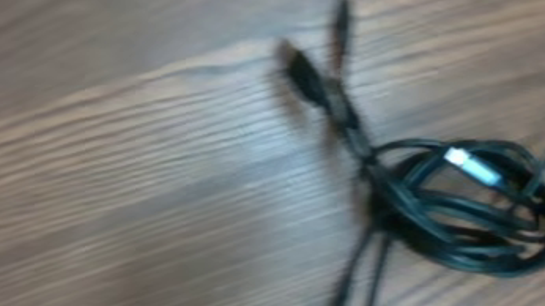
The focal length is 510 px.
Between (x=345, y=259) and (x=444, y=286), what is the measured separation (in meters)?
0.064

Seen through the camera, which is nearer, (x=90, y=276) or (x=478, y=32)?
(x=90, y=276)

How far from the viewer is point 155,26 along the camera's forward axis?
315mm

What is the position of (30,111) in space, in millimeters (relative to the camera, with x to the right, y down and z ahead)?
(-143, -25, 307)

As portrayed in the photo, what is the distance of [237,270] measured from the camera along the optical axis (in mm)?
304

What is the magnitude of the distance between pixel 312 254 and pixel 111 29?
182mm

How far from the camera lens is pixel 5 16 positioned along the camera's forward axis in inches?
12.25

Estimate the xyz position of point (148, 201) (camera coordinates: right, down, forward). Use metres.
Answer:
(-0.073, 0.029, 0.305)

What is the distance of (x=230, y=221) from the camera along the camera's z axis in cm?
30.6

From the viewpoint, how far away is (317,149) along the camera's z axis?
31.2 centimetres

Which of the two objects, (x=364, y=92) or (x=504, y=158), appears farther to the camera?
(x=364, y=92)

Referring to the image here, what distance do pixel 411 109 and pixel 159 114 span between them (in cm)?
15.4

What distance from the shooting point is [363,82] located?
1.040 feet

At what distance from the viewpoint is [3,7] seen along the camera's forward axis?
0.312 meters

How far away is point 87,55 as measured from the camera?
31.1 centimetres

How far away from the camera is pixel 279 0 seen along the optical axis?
32.0 cm

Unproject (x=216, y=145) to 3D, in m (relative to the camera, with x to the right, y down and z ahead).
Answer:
(-0.033, -0.004, 0.310)

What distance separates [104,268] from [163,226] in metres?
0.042

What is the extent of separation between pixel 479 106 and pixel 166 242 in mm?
211

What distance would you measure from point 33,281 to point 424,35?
0.914 ft
